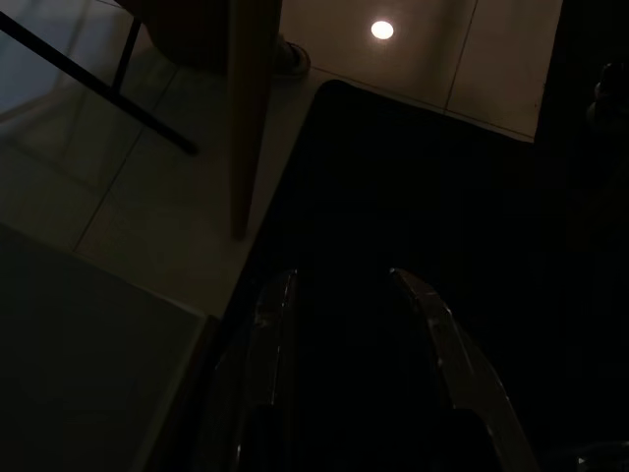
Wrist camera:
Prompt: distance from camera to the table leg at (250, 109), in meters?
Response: ~0.477 m

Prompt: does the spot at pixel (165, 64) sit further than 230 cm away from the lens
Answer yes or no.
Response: no

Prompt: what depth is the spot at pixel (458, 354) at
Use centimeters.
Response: ~7.4 cm

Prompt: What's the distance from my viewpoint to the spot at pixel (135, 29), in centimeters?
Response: ~74.0 cm

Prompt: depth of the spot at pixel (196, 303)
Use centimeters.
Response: ~75.7 cm

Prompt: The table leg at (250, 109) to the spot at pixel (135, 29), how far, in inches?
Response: ~17.4 in

